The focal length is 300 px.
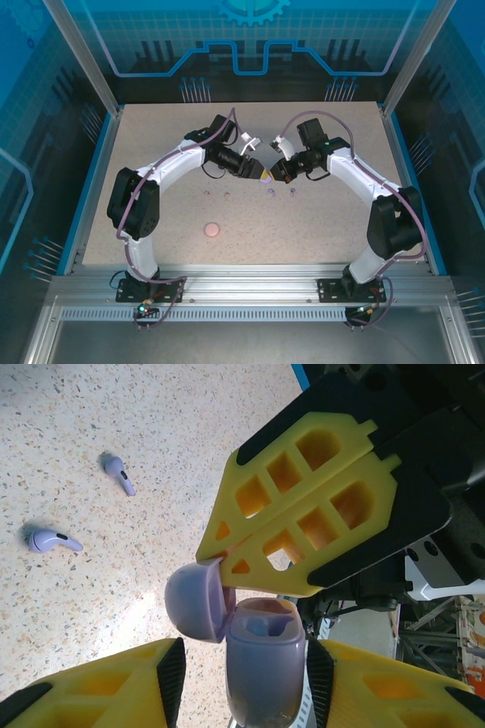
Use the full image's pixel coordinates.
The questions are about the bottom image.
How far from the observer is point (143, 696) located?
0.205ft

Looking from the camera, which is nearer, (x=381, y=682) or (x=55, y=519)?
(x=381, y=682)

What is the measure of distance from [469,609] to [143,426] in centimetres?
369.7

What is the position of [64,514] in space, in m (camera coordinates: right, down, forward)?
(-0.126, -0.022, 0.207)

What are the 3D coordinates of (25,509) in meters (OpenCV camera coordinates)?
(-0.141, -0.023, 0.189)

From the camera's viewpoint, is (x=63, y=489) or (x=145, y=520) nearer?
(x=63, y=489)

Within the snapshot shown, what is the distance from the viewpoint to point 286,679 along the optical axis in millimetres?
78

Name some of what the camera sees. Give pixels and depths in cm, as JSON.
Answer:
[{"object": "little case", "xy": [265, 668], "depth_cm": 7.8}]

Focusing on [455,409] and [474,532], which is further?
[474,532]

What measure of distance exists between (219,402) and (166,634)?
0.875 feet

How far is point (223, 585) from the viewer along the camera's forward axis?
92mm

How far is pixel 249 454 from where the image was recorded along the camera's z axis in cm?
9.0

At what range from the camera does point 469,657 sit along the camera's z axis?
272.2cm

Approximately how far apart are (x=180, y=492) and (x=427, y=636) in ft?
11.572

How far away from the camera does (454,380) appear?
0.237 feet

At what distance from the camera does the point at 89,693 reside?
6.6 cm

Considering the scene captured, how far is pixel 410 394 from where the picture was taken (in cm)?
8.1
